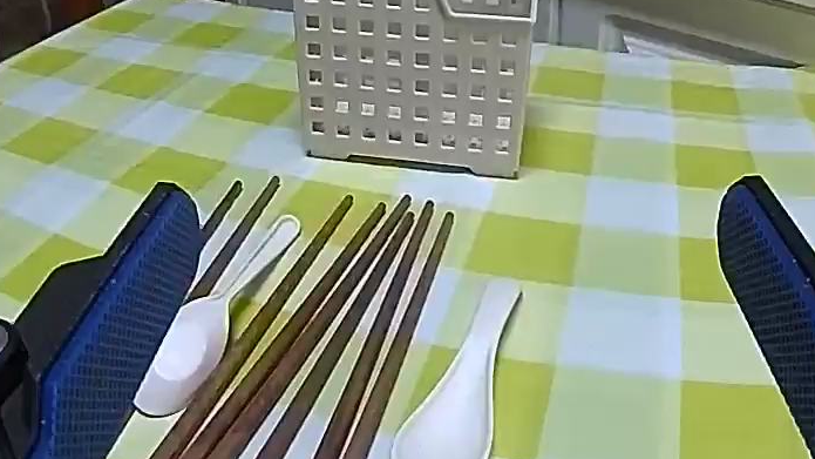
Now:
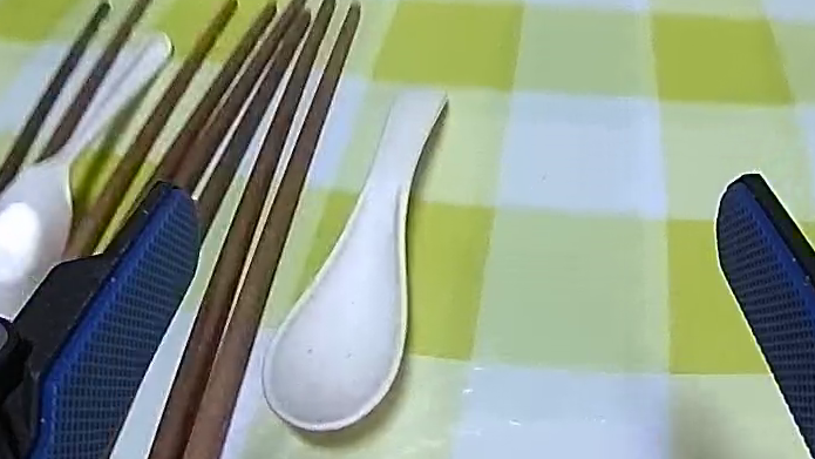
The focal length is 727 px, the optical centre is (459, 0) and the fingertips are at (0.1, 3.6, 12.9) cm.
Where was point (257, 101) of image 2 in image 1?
[373, 276]
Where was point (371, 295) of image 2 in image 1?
[467, 413]
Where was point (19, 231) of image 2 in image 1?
[183, 350]
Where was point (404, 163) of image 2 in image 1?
[493, 328]
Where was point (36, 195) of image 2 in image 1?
[196, 324]
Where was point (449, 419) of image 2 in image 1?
out of view
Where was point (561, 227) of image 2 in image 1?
[604, 380]
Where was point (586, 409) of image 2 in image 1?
out of view
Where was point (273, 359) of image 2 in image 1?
[397, 447]
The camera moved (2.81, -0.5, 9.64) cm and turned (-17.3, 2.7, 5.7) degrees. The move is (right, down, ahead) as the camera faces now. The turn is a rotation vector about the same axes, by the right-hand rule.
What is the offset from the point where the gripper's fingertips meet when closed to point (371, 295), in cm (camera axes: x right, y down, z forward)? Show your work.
Same point in image 1: (467, 413)
Lens distortion: too large to triangulate
Depth by eye ≈ 19.7 cm
Right of the camera ≈ -2.6 cm
Down from the camera ≈ 8.5 cm
From the fingertips = (right, down, depth) − fingertips = (-2.6, 8.5, 19.7) − (0.1, 3.6, 12.9) = (-2.7, 4.9, 6.8) cm
Between the fingers? no
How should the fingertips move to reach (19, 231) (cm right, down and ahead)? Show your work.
Same point in image 1: (183, 350)
Lens distortion: too large to triangulate
Depth by eye ≈ 20.1 cm
Right of the camera ≈ -14.7 cm
Down from the camera ≈ 7.7 cm
From the fingertips = (right, down, depth) − fingertips = (-14.7, 7.7, 20.1) − (0.1, 3.6, 12.9) = (-14.8, 4.1, 7.2) cm
Between the fingers? no
